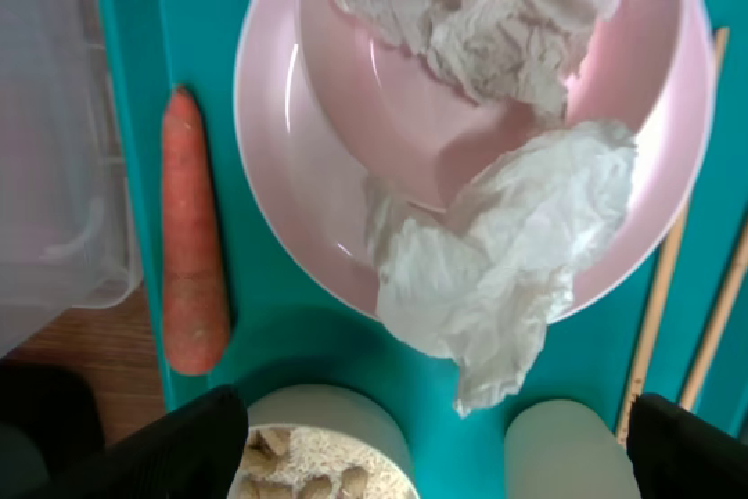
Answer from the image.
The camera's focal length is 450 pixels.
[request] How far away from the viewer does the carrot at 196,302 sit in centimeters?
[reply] 19.9
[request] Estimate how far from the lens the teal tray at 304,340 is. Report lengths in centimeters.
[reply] 23.6
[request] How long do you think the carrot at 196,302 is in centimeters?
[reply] 12.6
